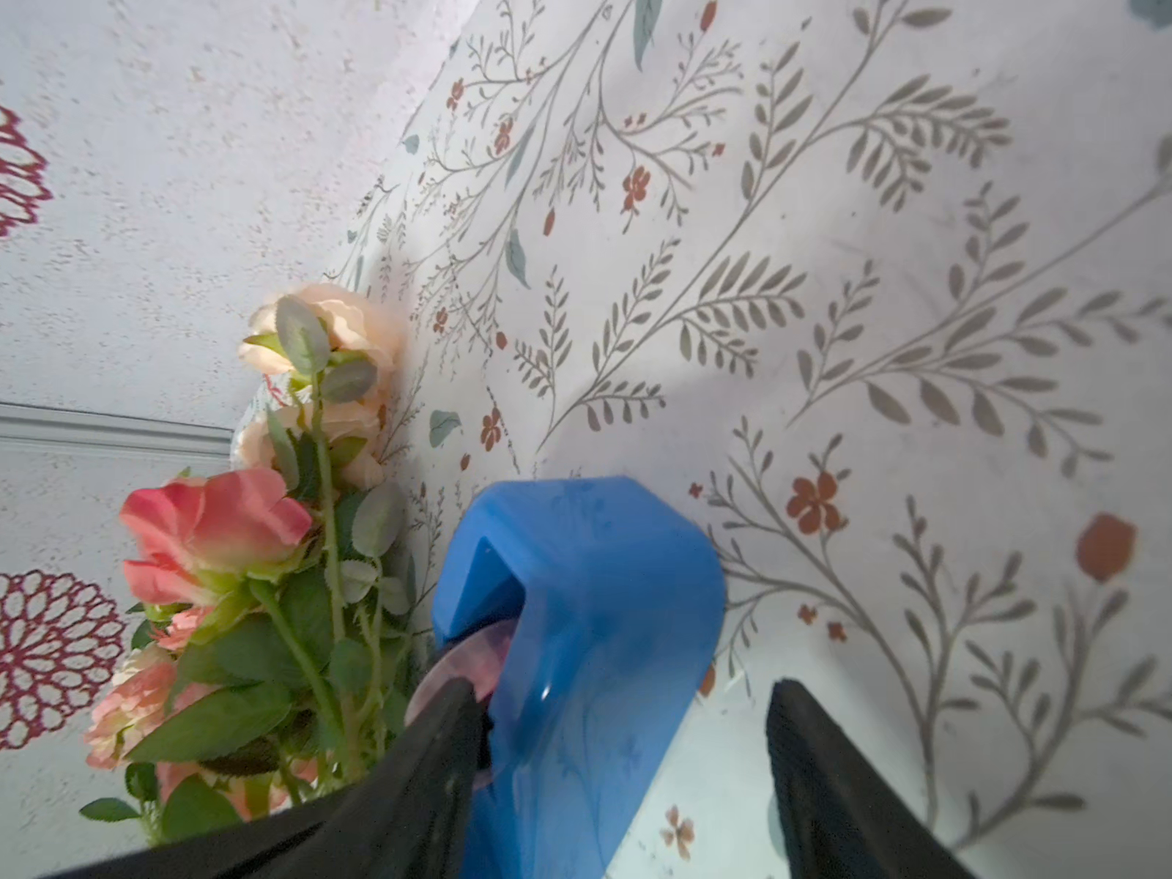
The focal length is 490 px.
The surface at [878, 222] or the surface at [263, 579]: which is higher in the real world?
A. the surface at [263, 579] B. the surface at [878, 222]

A. the surface at [263, 579]

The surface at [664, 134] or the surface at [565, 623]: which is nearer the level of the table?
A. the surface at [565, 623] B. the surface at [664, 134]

B. the surface at [664, 134]

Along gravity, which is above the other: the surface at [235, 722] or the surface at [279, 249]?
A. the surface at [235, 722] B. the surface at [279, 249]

A. the surface at [235, 722]

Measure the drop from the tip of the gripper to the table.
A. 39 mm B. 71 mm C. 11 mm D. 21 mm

A. 39 mm

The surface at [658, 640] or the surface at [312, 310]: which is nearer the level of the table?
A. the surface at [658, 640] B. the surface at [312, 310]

A. the surface at [658, 640]

